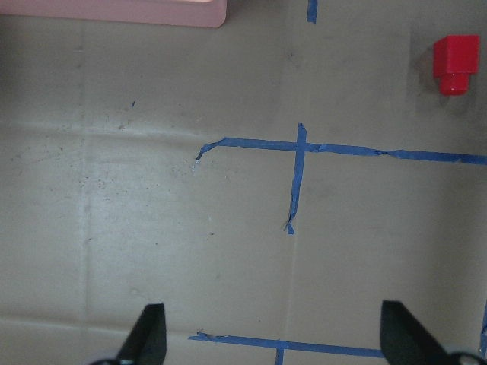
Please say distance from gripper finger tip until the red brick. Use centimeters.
32.8

